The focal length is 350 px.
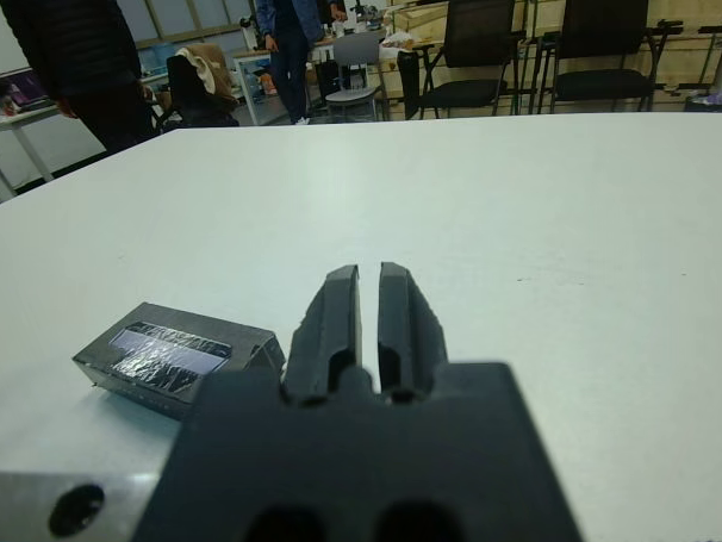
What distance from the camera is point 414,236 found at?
12.58 inches

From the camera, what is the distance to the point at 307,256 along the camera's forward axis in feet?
1.054

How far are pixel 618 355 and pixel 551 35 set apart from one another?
8.576ft

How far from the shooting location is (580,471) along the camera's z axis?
14.4cm

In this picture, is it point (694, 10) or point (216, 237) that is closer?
point (216, 237)

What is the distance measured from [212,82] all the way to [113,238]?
2110 mm

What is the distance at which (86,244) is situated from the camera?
16.69 inches

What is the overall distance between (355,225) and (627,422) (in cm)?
26.1

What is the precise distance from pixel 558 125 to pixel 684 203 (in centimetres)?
24.2

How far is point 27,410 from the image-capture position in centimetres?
22.4

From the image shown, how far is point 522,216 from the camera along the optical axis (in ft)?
1.040

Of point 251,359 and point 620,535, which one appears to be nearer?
point 620,535

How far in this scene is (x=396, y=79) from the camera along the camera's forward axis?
2681mm

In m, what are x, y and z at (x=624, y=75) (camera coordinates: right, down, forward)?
(1.494, -1.107, 1.995)

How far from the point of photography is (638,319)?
0.668 ft

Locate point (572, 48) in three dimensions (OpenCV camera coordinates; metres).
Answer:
(1.217, -1.283, 2.049)

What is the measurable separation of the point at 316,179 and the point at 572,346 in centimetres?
36.9

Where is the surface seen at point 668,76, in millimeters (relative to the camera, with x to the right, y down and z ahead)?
(1828, -1155, 2064)

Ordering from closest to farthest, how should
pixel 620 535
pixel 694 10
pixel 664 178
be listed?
1. pixel 620 535
2. pixel 664 178
3. pixel 694 10

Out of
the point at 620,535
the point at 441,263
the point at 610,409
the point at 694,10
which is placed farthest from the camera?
the point at 694,10

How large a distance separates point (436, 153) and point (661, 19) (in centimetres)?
250.5

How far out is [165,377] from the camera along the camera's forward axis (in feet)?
0.634

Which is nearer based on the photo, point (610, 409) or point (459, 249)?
point (610, 409)
